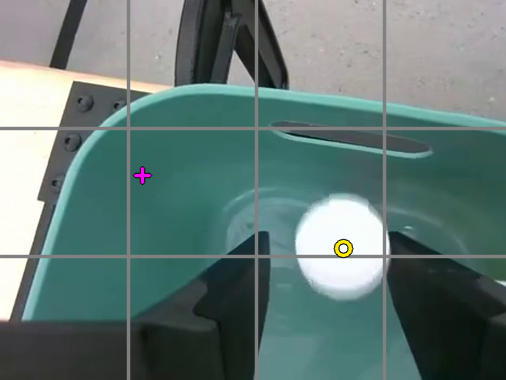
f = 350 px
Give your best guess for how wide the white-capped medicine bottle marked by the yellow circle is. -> About 2.6 centimetres
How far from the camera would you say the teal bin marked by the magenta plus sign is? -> About 11.4 centimetres
